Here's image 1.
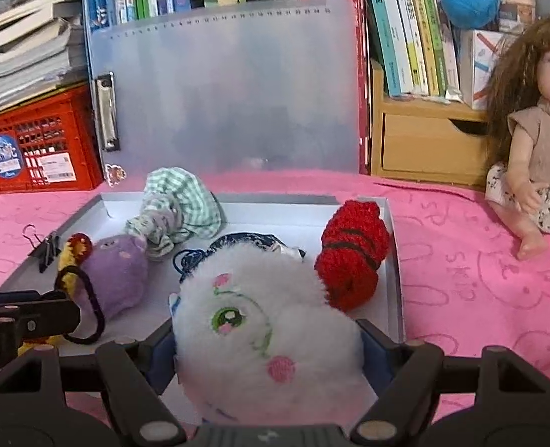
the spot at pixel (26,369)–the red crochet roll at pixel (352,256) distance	0.21 meters
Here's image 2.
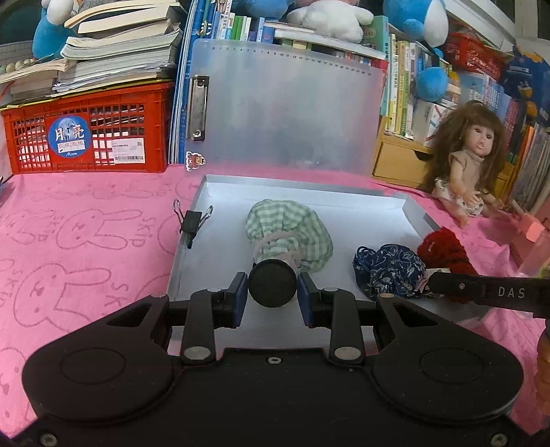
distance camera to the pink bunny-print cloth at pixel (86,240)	0.22 meters
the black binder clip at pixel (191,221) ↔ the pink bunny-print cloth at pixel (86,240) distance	0.13 meters
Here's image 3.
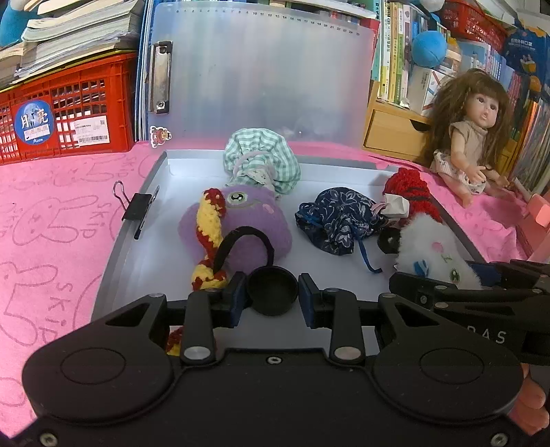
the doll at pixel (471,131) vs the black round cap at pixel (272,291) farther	the doll
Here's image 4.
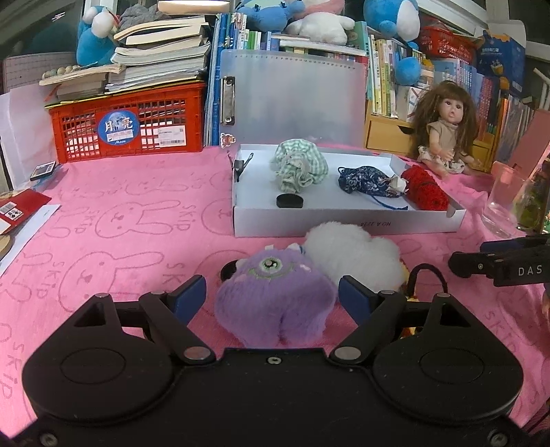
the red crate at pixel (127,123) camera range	0.45 meters
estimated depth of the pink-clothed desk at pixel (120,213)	0.28 meters
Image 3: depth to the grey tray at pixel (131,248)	0.17 meters
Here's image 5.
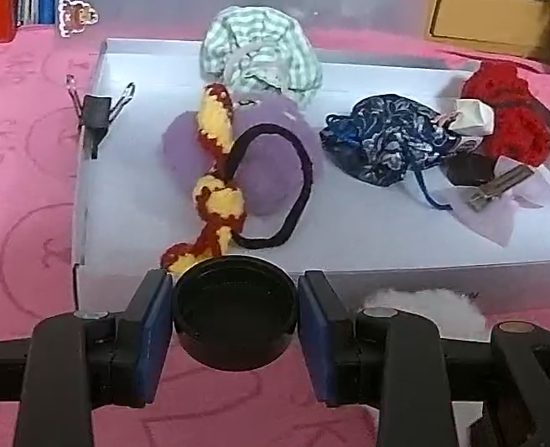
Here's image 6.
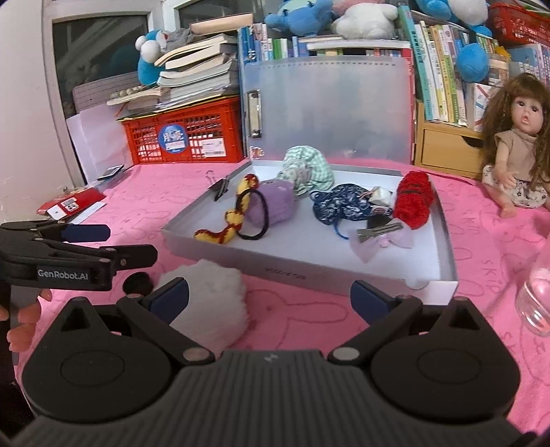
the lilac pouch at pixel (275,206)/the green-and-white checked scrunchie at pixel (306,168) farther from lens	the green-and-white checked scrunchie
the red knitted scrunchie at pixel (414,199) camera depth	0.26 meters
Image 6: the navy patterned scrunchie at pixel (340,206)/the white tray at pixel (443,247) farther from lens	the navy patterned scrunchie
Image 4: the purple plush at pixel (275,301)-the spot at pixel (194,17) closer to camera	the purple plush at pixel (275,301)
